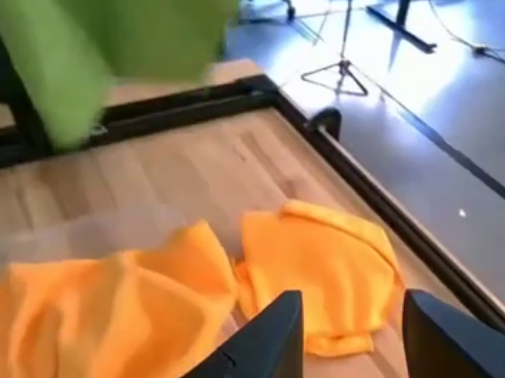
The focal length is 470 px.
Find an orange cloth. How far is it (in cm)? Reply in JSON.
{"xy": [317, 251], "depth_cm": 52.8}
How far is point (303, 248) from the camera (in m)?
0.53
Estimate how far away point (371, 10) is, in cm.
359.9
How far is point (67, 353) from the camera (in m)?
0.31
